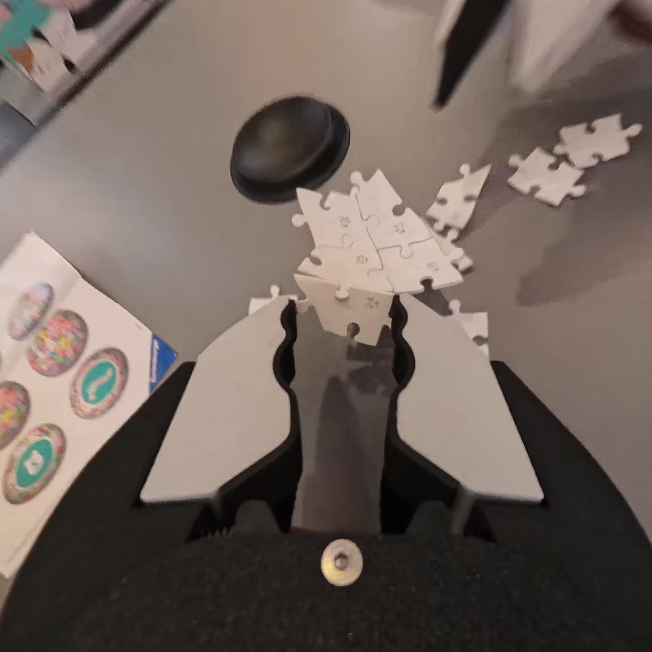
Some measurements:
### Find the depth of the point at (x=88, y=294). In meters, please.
Roughly 0.253 m

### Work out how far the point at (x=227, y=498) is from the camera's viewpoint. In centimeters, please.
Roughly 6.3 cm

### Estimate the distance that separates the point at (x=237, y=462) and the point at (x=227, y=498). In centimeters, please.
Roughly 0.7 cm

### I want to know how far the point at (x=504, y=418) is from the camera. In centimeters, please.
Roughly 7.3 cm

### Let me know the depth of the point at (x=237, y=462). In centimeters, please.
Roughly 6.8 cm

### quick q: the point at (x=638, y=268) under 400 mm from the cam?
Yes

